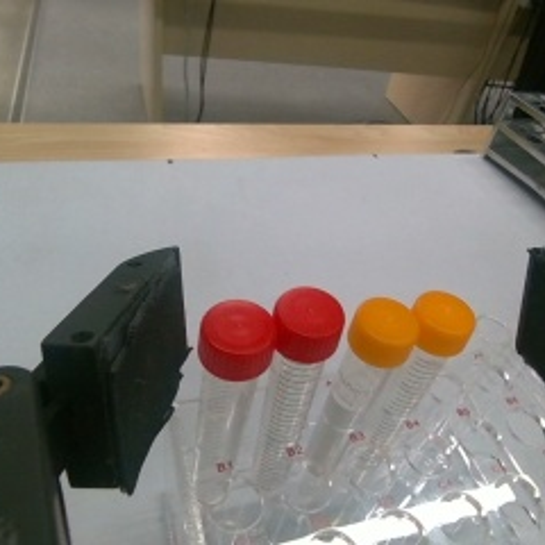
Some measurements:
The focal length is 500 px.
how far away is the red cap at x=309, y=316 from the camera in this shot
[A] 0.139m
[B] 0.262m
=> A
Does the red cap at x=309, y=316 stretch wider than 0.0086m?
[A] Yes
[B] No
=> A
